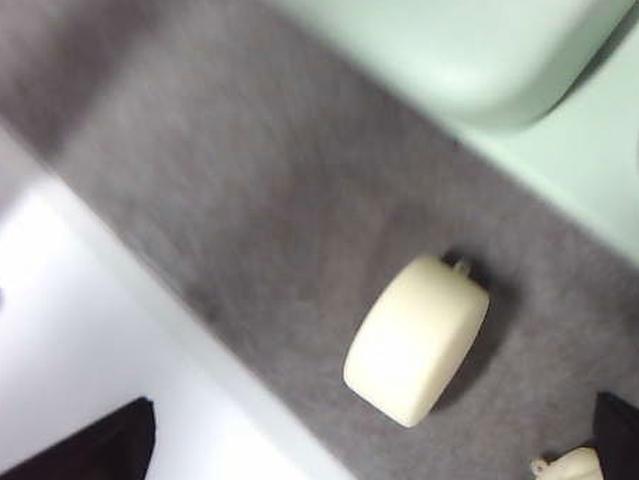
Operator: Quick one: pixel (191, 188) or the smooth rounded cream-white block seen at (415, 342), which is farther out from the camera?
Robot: pixel (191, 188)
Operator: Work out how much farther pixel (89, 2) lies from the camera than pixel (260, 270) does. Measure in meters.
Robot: 0.072 m
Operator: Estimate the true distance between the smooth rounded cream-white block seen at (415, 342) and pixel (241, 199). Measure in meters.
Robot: 0.129 m
